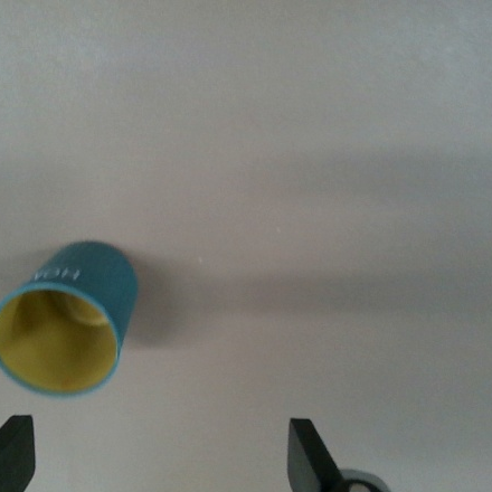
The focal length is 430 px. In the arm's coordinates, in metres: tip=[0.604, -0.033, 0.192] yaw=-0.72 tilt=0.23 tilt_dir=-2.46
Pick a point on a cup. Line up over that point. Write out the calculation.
Cup: at (55, 332)
Going straight down, the gripper lands at: (187, 262)
Offset right in the image: about -0.105 m
Offset up in the image: about -0.050 m
Image right, in the arm's axes = (cos(yaw), sin(yaw)) = (cos(-0.72), sin(-0.72)) = (0.752, -0.659)
Image up, in the arm's axes = (-sin(yaw), cos(yaw)) = (0.659, 0.752)
Move = offset right * image right + offset up * image up = -0.105 * (0.752, -0.659) + (-0.050) * (0.659, 0.752) = (-0.112, 0.032) m
New position = tip + move = (0.604, -0.033) + (-0.112, 0.032) = (0.492, -0.001) m
Length of the move = sqrt((-0.112)^2 + 0.032^2) = 0.116 m
Lined up before moving (within 0.02 m)? 0.116 >= 0.02, so no
